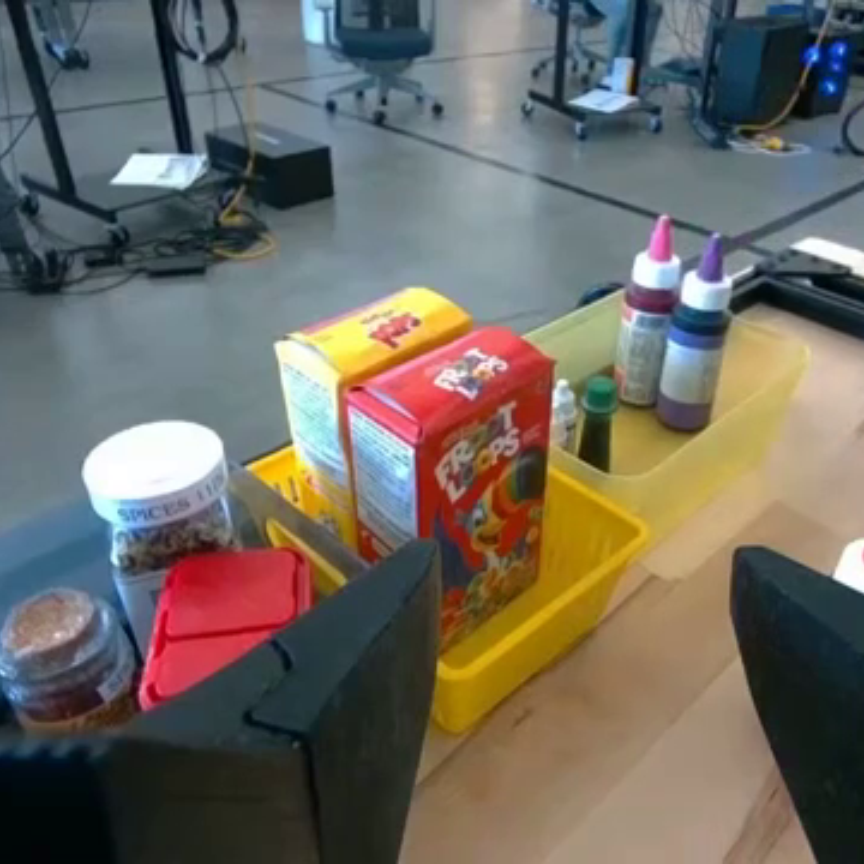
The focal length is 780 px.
> To get the small purple bottle at <699, 315> sliding away from the spice jar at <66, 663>, which side of it do I hit, right or left, camera view?
Left
> Sweeping a sheet leftward across the whole view, which ends up covered first: the small purple bottle at <699, 315> or the spice jar?
The small purple bottle
> Raising the minimum range of a depth filter until one of the spice jar or the small purple bottle at <699, 315> is dropped, which goes first?
The spice jar
> If a depth image from this camera shows near things brighter, would the spice jar appear brighter than the small purple bottle at <699, 315>?
Yes
